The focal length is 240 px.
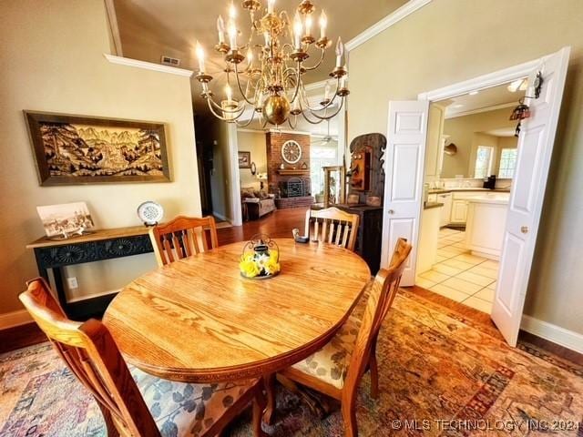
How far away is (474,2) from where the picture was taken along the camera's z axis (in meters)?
2.03

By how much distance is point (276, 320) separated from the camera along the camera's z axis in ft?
3.03

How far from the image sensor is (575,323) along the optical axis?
5.80 ft

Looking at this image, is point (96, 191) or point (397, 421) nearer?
point (397, 421)

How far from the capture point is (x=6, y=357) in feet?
5.89

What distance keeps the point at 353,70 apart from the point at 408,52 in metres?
0.81

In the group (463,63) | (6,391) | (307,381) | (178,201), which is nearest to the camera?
(307,381)

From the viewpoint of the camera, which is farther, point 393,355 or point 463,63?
point 463,63

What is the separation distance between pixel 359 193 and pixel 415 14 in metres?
2.02

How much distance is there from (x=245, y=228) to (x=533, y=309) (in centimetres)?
498

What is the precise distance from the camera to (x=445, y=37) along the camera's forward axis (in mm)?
2279

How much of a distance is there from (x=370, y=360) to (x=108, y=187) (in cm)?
277

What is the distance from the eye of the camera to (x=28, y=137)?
6.74ft

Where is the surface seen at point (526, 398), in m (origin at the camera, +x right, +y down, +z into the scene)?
(1.39, 1.06, 1.39)

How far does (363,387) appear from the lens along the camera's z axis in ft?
4.87

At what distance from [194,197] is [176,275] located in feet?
5.62

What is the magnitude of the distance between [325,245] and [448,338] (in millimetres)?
1257

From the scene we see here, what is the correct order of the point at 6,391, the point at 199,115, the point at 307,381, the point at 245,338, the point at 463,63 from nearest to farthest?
the point at 245,338
the point at 307,381
the point at 6,391
the point at 463,63
the point at 199,115

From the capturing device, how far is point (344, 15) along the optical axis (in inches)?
104

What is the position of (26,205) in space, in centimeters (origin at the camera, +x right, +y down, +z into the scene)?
(-236, -12, 211)

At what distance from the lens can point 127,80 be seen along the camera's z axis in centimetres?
238

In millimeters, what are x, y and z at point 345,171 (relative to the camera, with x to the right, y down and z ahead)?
(799, -691, 3479)
